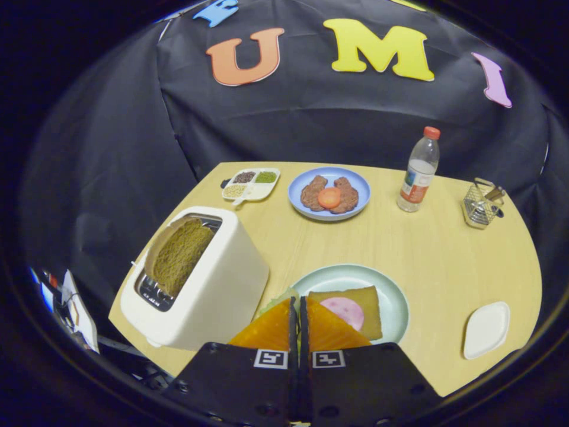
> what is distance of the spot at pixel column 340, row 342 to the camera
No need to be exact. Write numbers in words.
seven centimetres
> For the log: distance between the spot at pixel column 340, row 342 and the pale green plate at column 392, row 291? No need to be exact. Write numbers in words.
twenty-three centimetres
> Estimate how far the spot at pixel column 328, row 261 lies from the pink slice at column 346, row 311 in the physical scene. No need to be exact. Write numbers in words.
twelve centimetres
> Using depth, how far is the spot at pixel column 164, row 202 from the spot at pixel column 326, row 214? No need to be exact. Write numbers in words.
seventy-three centimetres
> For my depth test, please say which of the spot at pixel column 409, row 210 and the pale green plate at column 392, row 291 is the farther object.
the spot at pixel column 409, row 210
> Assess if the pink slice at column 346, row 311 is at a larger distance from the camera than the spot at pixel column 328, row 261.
no
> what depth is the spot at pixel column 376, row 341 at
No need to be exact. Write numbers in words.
nineteen centimetres
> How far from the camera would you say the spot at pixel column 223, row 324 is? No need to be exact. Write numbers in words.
nineteen centimetres
